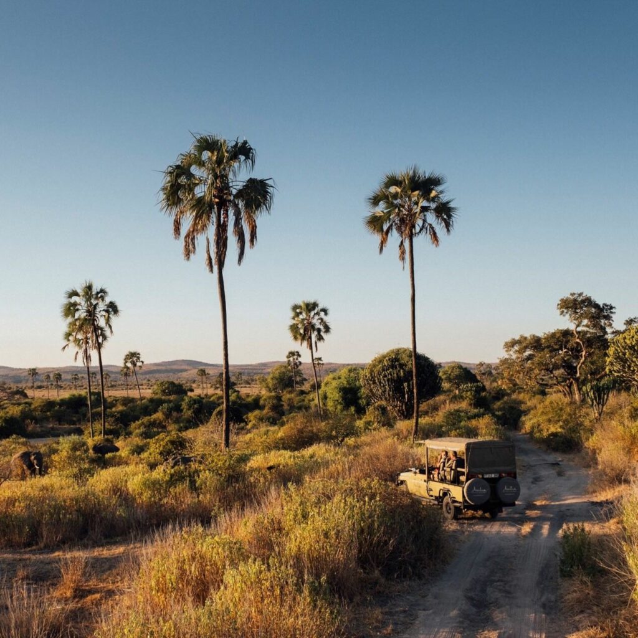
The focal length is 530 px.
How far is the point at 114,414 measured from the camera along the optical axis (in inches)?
2170

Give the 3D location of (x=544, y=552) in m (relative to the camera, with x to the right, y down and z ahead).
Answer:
(4.26, 4.40, 9.96)

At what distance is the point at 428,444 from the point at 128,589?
9387mm

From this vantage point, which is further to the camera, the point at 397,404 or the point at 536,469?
the point at 397,404

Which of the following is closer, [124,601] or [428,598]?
[124,601]

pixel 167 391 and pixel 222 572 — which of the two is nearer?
pixel 222 572

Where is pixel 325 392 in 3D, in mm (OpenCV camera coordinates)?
(605, 6766, 48812)

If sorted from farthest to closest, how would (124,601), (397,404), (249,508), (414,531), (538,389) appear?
(538,389) > (397,404) > (249,508) > (414,531) > (124,601)

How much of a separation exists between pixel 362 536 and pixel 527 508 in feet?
25.5

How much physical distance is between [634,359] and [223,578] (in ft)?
79.8

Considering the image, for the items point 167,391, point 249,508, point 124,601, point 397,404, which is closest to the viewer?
point 124,601

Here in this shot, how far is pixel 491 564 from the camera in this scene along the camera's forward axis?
944 cm

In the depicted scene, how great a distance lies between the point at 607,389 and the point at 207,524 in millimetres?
23277

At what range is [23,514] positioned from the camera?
11555 mm

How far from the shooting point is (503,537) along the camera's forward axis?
37.0 ft

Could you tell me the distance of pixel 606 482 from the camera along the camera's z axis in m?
15.2

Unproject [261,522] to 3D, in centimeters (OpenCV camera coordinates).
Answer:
(-93, 332, 862)

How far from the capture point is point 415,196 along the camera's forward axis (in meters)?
25.6

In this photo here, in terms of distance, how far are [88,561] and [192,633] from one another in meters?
5.96

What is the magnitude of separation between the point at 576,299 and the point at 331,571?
3848 cm

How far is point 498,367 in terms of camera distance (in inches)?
1777

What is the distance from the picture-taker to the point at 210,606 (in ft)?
17.4

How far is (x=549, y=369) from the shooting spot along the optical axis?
138 ft
